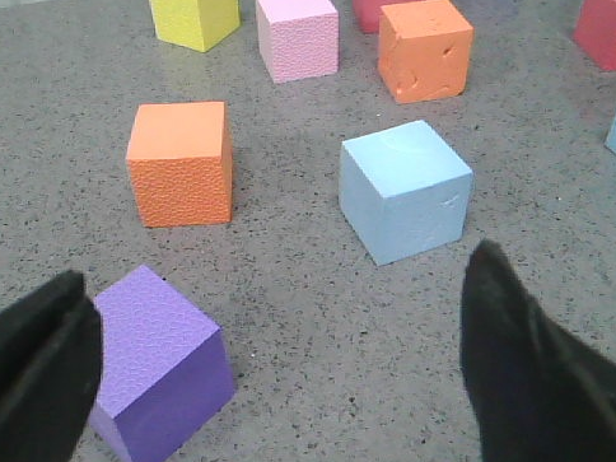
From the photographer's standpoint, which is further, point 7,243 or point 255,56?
point 255,56

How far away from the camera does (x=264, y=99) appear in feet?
1.738

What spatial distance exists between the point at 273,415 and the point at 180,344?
2.78 inches

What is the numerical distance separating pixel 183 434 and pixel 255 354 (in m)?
0.059

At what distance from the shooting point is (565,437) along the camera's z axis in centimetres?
8.4

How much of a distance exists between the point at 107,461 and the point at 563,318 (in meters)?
0.255

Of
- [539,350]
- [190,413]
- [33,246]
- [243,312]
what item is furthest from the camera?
[33,246]

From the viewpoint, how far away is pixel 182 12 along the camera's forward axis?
0.568 m

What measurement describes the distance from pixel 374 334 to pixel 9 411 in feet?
0.959

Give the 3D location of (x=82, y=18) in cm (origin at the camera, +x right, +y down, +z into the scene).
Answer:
(-24.1, -22.6, 64.8)

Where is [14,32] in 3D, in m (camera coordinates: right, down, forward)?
(-0.303, -0.205, 0.629)

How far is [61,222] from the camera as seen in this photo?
431 millimetres

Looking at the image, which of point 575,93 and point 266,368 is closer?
point 266,368

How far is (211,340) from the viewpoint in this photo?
0.963ft

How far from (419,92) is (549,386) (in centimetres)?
45.4

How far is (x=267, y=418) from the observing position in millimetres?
327

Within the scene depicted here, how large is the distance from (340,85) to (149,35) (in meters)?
0.216

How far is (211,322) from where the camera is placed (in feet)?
0.971

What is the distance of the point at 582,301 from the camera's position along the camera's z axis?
0.374 meters

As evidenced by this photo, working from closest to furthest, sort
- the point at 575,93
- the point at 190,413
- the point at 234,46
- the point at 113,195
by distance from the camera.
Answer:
the point at 190,413 < the point at 113,195 < the point at 575,93 < the point at 234,46

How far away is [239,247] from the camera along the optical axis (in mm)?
410

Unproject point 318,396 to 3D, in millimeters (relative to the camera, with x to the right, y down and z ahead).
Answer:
(6, 86, 334)

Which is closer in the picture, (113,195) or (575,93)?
(113,195)
